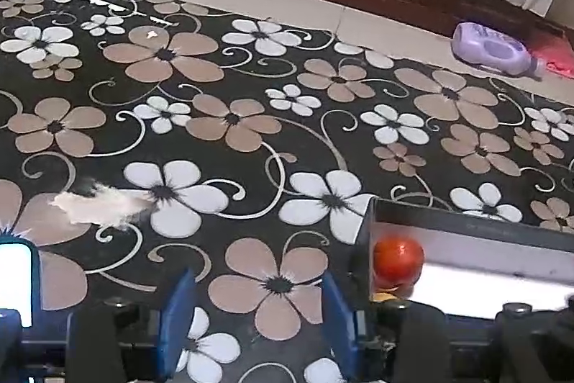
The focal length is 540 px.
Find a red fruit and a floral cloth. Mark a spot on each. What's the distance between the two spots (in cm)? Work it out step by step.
Red fruit: pixel (398, 258), depth ~ 28.5 cm
Floral cloth: pixel (258, 134), depth ~ 40.2 cm
Gap in the image plane ~ 10.5 cm
Depth gap = 40.2 - 28.5 = 11.7 cm
Straight-line distance = sqrt(gap in the image plane**2 + depth gap**2) = sqrt(10.5**2 + 11.7**2) = 15.7 cm
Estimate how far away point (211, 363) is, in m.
0.250
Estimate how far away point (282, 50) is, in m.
0.511
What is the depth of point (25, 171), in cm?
33.0
